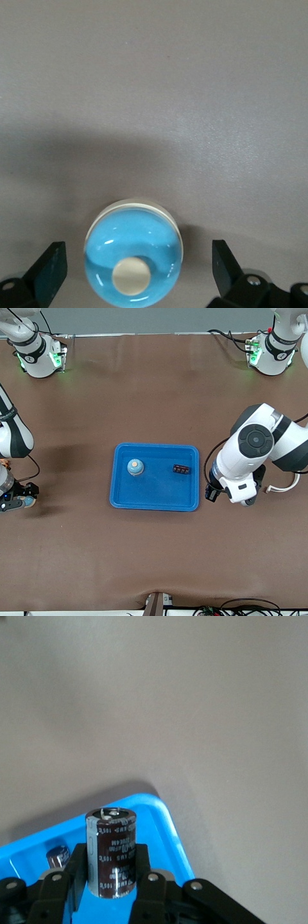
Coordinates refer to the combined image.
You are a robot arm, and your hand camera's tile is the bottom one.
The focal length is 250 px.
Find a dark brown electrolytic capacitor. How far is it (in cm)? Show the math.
Pixel: (109, 836)
Opposite edges: (110, 807), (110, 898)
Apparent size = 898 − 807 = 91 px
Actual size ≈ 5.1 cm
Distance from the camera = focal length × actual size / apparent size = 250 × 5.1 / 91 = 14.0 cm
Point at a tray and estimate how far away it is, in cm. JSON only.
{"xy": [166, 824], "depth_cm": 31.8}
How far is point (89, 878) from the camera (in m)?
0.145
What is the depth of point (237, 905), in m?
0.097
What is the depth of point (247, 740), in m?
0.326
